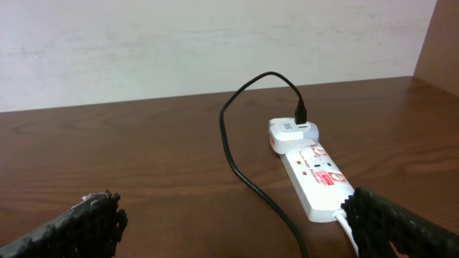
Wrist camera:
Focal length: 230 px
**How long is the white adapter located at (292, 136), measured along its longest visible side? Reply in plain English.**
The object referred to as the white adapter located at (292, 136) is roughly 7.1 cm long.

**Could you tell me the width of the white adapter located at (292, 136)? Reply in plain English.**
The real-world width of the white adapter located at (292, 136) is close to 5.1 cm.

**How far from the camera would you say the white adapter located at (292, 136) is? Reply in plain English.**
Seen from the camera, the white adapter located at (292, 136) lies at a depth of 33.5 cm.

